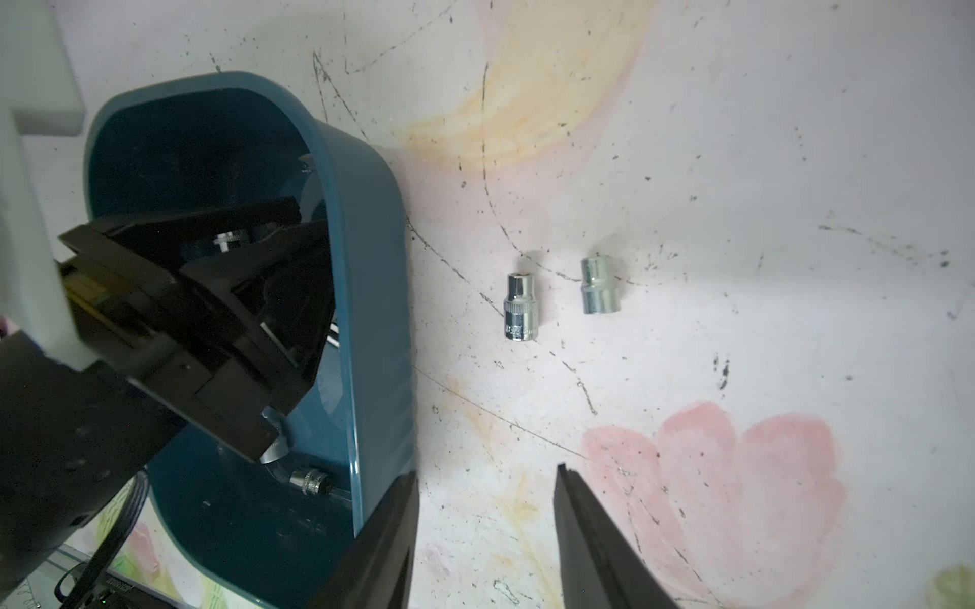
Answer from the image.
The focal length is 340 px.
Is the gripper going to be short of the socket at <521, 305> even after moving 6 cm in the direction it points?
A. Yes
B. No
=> A
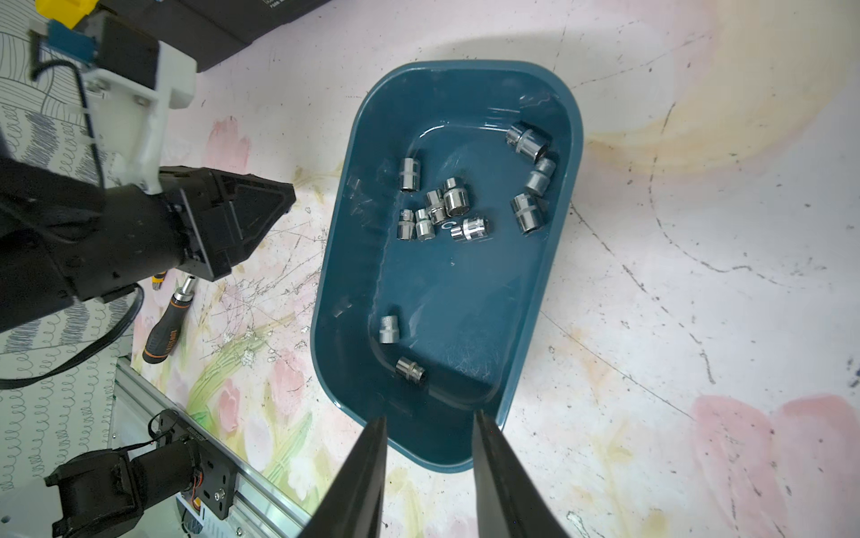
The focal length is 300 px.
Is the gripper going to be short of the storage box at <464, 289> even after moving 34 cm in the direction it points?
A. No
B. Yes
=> A
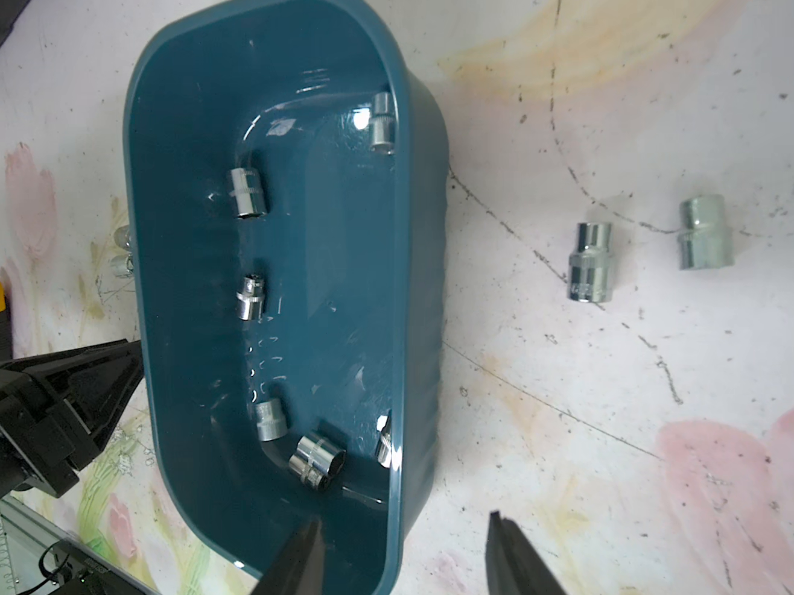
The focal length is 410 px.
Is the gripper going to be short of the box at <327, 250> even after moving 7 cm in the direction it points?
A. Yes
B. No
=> A
